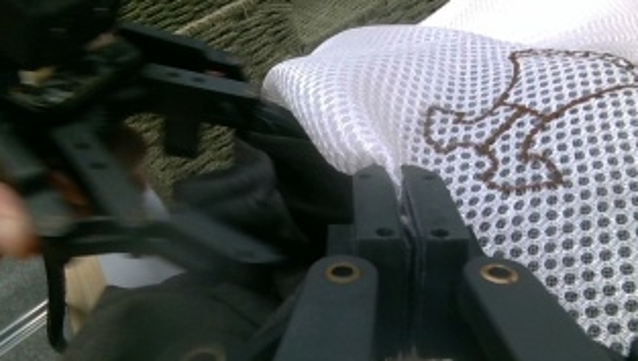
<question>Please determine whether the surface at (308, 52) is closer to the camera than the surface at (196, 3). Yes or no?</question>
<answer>yes</answer>
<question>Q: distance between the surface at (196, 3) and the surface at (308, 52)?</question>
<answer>24.9 centimetres</answer>
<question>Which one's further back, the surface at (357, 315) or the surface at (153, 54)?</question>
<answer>the surface at (153, 54)</answer>
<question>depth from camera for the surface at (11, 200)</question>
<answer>16.1 centimetres</answer>
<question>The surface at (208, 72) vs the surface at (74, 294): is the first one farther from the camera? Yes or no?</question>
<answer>no</answer>
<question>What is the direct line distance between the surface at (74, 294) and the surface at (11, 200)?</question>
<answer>20.5 centimetres</answer>
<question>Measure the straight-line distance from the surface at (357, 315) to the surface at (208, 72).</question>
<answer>17.3 centimetres</answer>
